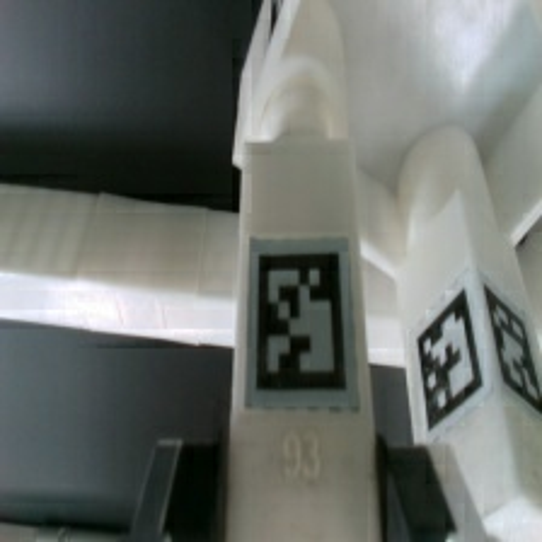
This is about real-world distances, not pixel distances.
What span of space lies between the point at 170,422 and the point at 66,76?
0.534 ft

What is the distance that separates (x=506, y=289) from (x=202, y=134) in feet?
0.397

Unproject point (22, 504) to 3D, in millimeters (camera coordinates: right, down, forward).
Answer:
(-240, 127, 363)

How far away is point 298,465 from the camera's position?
7.1cm

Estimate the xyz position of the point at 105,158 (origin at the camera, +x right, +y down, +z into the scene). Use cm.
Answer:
(-7.7, -2.8, 17.4)

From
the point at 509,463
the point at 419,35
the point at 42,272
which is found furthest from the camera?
the point at 42,272

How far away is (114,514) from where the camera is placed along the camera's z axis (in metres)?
0.363

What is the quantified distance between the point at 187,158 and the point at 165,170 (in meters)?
0.012

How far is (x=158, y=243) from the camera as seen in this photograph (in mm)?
173

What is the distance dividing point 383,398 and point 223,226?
0.435 ft

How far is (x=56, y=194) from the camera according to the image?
0.181m

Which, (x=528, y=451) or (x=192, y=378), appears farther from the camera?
(x=192, y=378)

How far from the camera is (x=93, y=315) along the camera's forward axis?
173 mm

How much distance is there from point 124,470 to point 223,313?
0.201 meters

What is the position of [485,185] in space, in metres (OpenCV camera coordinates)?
(0.080, -0.017, 0.146)

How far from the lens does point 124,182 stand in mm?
179

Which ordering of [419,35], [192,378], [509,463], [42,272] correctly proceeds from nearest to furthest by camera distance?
[509,463], [419,35], [42,272], [192,378]

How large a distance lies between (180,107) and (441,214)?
10.5 cm

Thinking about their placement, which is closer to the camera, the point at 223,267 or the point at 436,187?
the point at 436,187

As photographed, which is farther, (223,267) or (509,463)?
(223,267)

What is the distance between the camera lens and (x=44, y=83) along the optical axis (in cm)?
15.8

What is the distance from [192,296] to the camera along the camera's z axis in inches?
6.48

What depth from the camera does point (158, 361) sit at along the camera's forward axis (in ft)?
0.801
